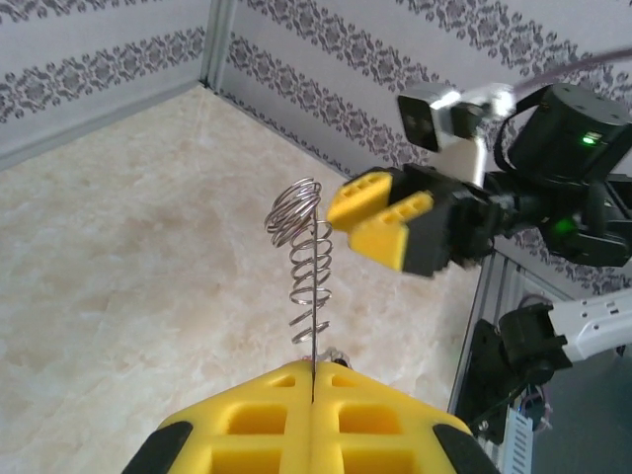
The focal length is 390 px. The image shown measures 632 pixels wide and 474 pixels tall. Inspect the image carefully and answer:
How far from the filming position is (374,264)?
67.5 cm

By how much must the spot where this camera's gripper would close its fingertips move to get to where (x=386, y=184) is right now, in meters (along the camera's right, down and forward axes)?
(0.059, -0.078, 0.209)

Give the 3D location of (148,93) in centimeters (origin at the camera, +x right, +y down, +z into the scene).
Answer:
(-31.9, -29.2, 76.6)

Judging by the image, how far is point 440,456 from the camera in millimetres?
56

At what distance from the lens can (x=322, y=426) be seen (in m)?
0.063

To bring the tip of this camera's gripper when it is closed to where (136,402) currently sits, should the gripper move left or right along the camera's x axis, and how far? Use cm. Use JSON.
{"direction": "left", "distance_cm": 18.7}

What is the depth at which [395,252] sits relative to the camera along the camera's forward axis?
25.7 centimetres

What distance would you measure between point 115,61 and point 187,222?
1.058 feet

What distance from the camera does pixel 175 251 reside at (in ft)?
1.818

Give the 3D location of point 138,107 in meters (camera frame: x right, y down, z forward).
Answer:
(-0.324, -0.253, 0.733)

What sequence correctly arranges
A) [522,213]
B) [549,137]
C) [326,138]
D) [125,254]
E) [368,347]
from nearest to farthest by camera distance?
1. [549,137]
2. [522,213]
3. [125,254]
4. [368,347]
5. [326,138]

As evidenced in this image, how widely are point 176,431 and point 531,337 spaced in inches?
21.00

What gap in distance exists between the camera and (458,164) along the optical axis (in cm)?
28.1

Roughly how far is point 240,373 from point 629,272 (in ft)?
2.380

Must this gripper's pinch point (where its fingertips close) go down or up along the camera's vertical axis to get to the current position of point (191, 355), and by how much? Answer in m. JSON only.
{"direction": "down", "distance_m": 0.106}

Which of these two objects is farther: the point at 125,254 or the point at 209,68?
the point at 209,68

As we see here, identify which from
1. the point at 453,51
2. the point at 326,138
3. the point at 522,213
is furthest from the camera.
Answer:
the point at 326,138

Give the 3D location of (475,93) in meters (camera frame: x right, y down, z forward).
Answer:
(0.112, -0.099, 0.260)

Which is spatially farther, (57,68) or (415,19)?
(415,19)

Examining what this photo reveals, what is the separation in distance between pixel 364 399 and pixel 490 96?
0.247 m

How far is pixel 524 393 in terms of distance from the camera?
0.595m

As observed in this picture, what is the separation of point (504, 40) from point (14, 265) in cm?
76.9

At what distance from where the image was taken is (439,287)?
69.3 cm

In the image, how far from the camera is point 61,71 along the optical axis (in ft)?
1.917

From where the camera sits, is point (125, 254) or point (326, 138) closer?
point (125, 254)

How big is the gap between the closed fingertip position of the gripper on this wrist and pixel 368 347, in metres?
0.491

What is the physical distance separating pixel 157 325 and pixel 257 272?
161 millimetres
